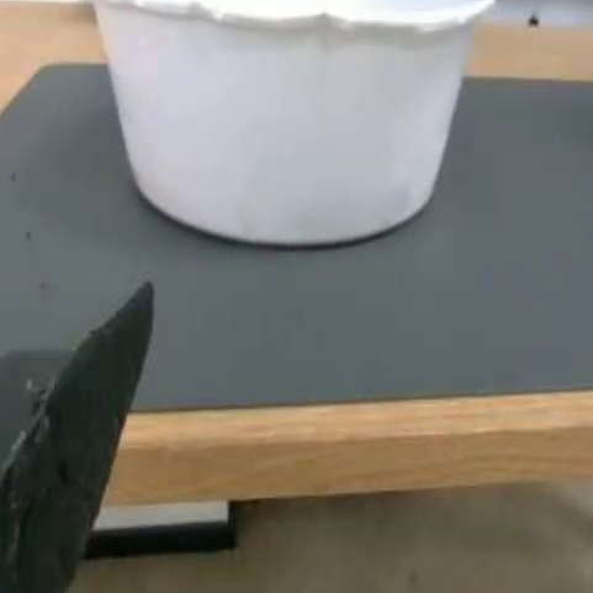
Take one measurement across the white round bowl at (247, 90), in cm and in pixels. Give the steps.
Real size ≈ 18.6 cm
Edge pixels: (112, 82), (454, 104)
Apparent size = √((454 - 112)² + (104 - 82)²) = 343 px
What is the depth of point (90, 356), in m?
0.102
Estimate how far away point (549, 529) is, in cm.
128.4
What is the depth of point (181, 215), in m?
0.333
